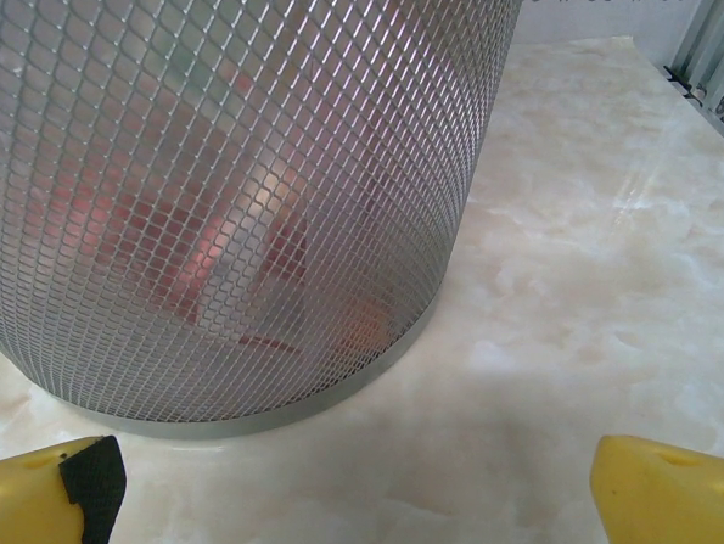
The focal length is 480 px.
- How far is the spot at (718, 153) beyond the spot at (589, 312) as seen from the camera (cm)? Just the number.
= 8.9
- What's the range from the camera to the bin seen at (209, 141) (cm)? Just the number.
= 8.6
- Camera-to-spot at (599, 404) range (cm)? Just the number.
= 18.7
